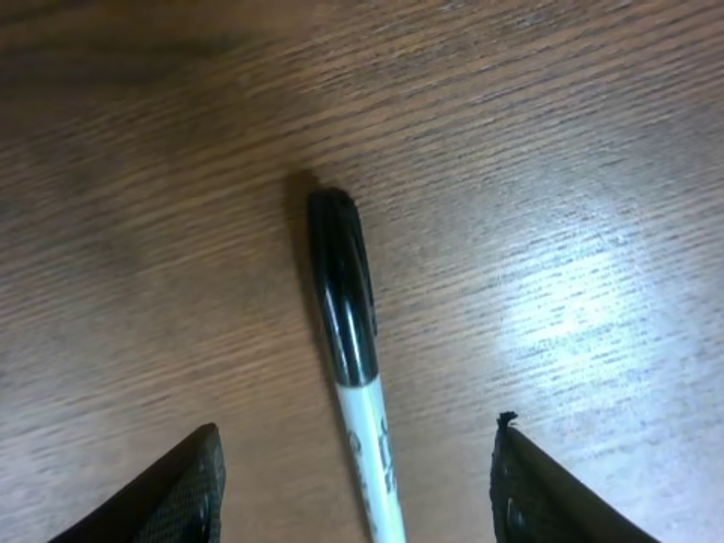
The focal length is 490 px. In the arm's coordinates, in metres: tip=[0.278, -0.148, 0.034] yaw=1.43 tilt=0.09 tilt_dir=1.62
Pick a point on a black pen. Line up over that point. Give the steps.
Black pen: pixel (338, 254)
Going straight down, the gripper lands at: (347, 351)
Offset right in the picture ≈ -0.002 m
Offset up in the picture ≈ 0.027 m
Picture right, in the arm's axes = (cos(yaw), sin(yaw)) = (cos(1.43), sin(1.43)) = (0.140, 0.990)
Picture up, in the arm's axes = (-sin(yaw), cos(yaw)) = (-0.990, 0.140)
Move = offset right × picture right + offset up × picture up = -0.002 × (0.140, 0.990) + 0.027 × (-0.990, 0.140) = (-0.027, 0.002) m
Goal = tip + move = (0.278, -0.148) + (-0.027, 0.002) = (0.251, -0.146) m
Length of the move = √((-0.027)² + 0.002²) = 0.027 m
Lined up before moving (within 0.02 m)? 0.027 ≥ 0.02, so no
